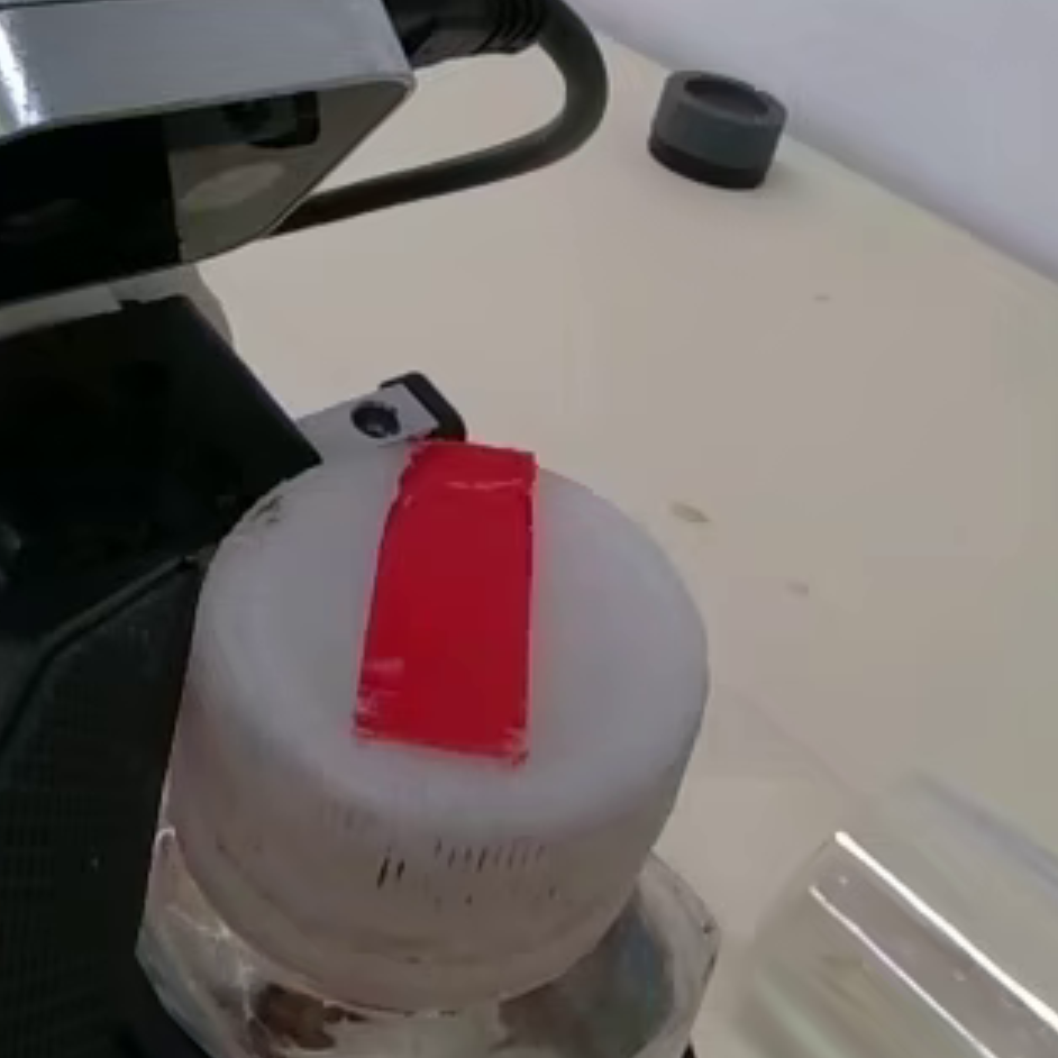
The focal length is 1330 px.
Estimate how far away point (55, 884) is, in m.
0.07
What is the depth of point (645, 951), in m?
0.12
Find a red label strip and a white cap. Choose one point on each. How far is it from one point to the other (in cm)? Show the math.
Red label strip: pixel (446, 662), depth: about 9.7 cm
White cap: pixel (399, 874), depth: about 9.3 cm
Gap in the image plane: about 1.5 cm
Depth gap = 9.7 - 9.3 = 0.4 cm
Total distance = sqrt(gap in the image plane^2 + depth gap^2) = sqrt(1.5^2 + 0.4^2) = 1.6 cm
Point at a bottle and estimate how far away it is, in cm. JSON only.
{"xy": [429, 948], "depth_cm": 9.8}
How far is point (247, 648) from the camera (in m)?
0.10
